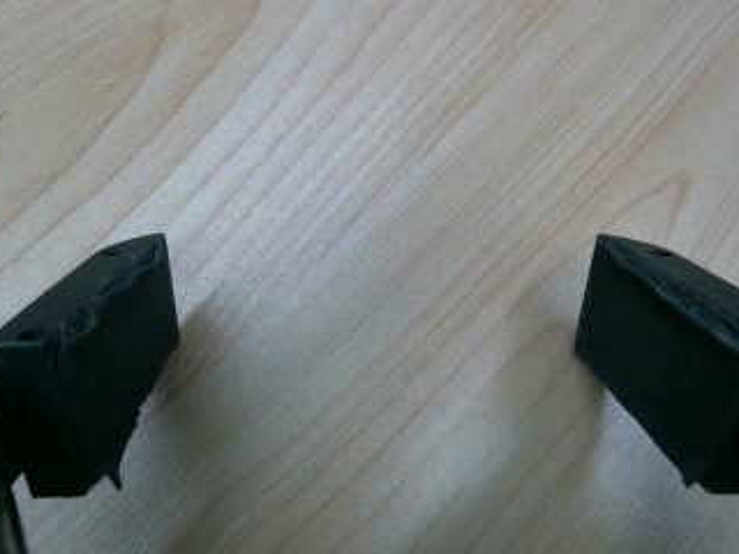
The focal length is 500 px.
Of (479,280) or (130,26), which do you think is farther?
(130,26)

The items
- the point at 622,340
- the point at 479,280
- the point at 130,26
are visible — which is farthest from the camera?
the point at 130,26

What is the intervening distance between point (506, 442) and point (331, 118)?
85 mm

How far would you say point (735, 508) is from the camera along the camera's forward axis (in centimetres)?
9.5

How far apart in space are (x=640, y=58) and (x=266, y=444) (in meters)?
0.137

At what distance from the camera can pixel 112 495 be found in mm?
89

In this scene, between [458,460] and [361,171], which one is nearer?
[458,460]

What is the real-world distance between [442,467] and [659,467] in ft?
0.135

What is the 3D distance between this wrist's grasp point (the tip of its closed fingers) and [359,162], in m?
0.031

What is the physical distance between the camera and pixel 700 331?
0.223 ft

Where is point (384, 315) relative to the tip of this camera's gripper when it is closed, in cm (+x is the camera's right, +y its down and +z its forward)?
(-0.1, 0.6, -0.6)

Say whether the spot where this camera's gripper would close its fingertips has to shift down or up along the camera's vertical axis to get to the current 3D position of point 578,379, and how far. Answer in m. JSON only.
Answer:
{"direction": "down", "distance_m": 0.019}

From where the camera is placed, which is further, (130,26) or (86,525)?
(130,26)

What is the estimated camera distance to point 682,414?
72mm

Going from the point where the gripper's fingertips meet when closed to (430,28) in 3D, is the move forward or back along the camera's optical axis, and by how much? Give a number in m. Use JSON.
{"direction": "forward", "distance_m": 0.027}

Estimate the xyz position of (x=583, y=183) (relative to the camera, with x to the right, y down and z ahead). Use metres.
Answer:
(0.050, -0.022, 0.121)

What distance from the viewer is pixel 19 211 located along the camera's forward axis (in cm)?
11.0

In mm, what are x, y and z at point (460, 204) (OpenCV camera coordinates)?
(21, -17, 117)

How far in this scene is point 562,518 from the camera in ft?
0.303

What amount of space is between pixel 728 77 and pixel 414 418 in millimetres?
125

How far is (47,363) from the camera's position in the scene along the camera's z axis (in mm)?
59

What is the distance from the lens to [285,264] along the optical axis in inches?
4.29

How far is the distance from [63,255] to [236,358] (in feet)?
0.152

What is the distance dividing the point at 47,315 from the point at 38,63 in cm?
9.9

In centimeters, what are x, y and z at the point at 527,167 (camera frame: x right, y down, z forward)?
(3.8, -2.6, 12.2)

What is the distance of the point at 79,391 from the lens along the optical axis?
63 mm

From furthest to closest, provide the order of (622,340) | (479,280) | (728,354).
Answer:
(479,280) → (622,340) → (728,354)
